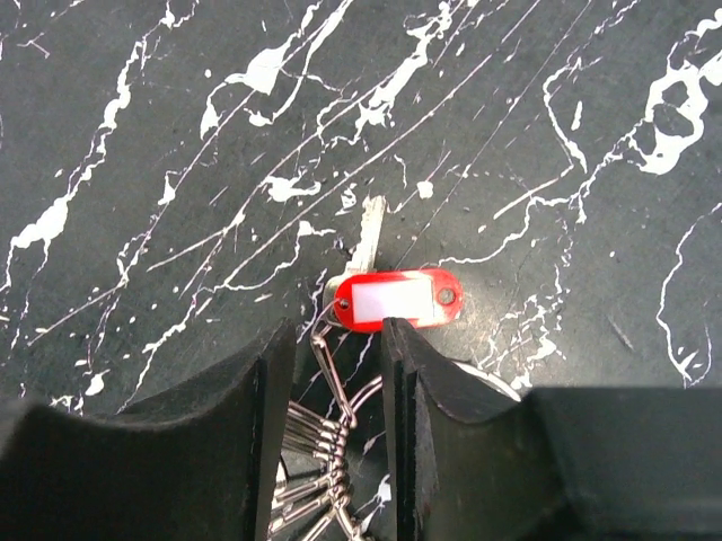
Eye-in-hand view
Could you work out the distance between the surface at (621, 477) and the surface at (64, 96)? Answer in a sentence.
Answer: The distance is about 8.7 in.
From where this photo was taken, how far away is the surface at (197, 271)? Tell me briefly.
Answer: Somewhere near 6.9 in.
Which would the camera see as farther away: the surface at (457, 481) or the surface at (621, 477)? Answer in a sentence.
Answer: That would be the surface at (457, 481).
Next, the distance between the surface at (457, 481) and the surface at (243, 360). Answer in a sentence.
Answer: It comes to 2.2 in.
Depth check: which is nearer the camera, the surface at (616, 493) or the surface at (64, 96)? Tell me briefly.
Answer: the surface at (616, 493)
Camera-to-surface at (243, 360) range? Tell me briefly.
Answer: Approximately 4.0 in.
